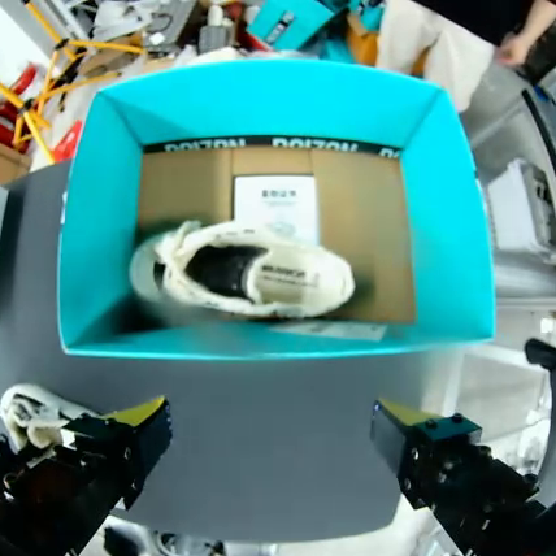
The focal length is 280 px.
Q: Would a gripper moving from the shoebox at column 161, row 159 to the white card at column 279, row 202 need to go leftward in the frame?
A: No
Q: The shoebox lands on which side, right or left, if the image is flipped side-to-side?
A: Right
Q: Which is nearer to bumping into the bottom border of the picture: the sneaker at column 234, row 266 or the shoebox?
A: The sneaker
